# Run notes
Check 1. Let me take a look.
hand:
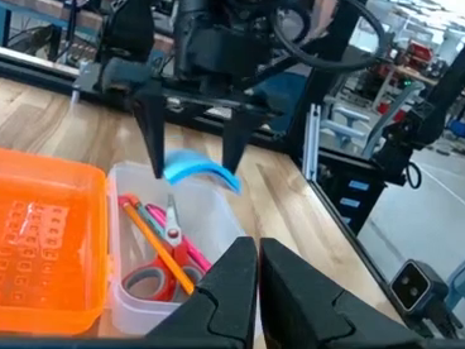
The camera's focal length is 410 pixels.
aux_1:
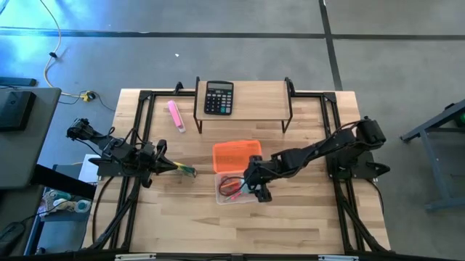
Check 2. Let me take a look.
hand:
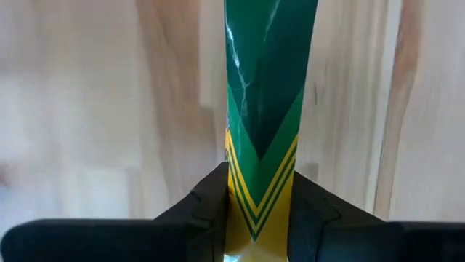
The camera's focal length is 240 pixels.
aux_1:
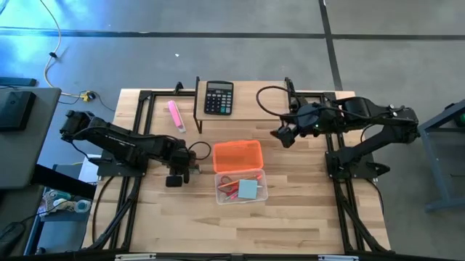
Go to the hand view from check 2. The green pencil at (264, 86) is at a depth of 2.5 in.
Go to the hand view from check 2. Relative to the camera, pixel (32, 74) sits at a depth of 6.6 in.
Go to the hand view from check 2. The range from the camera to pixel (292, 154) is 2.8 in.
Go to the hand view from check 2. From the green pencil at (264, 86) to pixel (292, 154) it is 0.9 in.
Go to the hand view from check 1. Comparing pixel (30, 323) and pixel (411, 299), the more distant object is pixel (411, 299).
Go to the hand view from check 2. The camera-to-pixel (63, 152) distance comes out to 7.0 in.
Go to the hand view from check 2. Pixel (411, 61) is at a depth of 6.3 in.
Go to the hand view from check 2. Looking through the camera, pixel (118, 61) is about 6.5 in away.
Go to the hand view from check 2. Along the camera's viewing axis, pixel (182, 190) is 7.2 in out.
